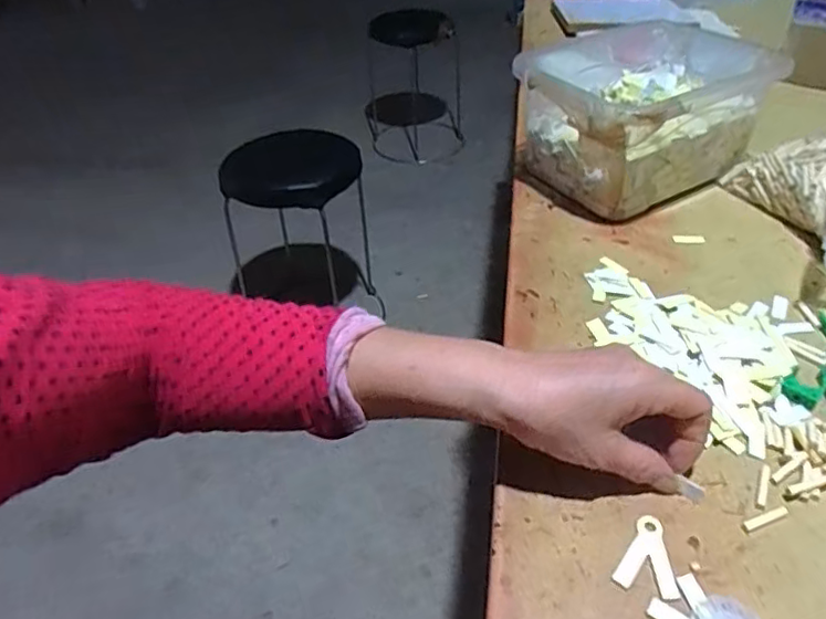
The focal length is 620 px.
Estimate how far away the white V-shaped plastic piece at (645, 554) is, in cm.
33.6
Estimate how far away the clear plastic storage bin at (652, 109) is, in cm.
66.3
